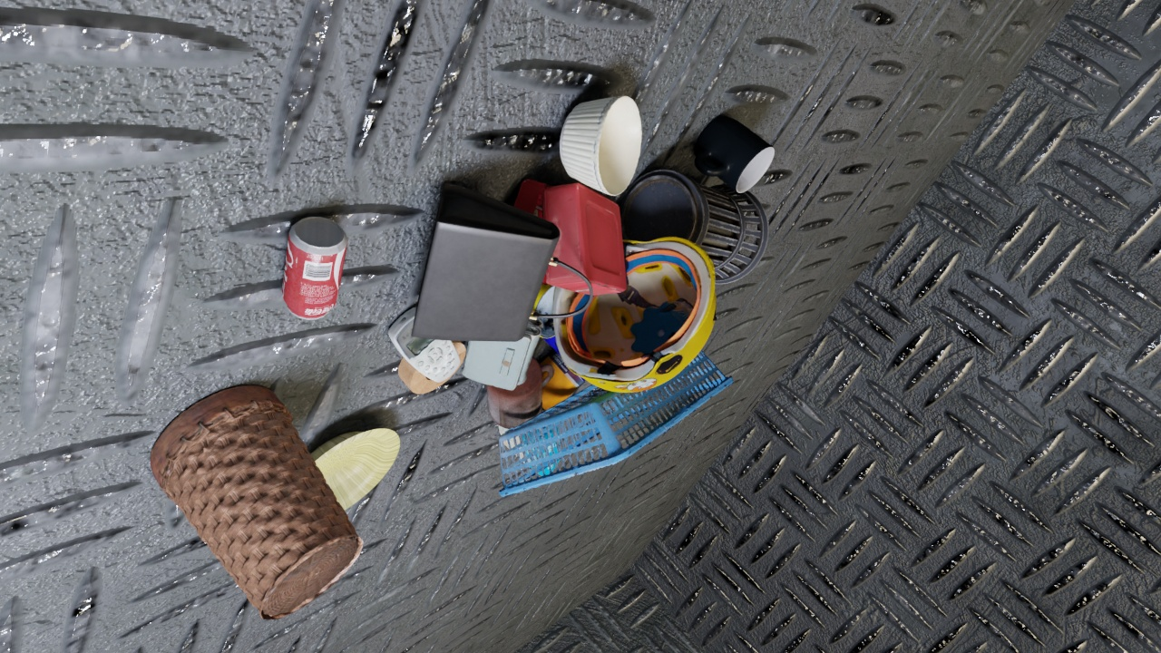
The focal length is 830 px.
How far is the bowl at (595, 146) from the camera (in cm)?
98.7
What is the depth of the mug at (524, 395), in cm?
132.5
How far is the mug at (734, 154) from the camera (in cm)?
126.9
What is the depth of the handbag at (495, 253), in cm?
96.0
